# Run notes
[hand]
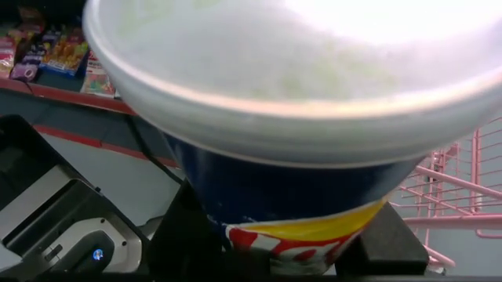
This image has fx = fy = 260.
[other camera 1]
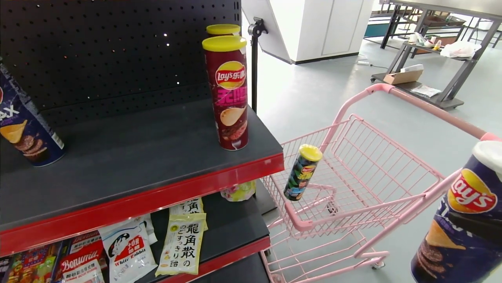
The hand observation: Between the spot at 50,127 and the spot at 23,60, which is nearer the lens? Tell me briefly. The spot at 23,60, by the look of it.
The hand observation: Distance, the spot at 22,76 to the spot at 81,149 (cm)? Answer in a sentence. I'd say 53.7 cm.
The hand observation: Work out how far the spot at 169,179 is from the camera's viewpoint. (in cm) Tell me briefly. 120.8 cm.
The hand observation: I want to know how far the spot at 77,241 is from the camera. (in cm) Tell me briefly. About 43.0 cm.
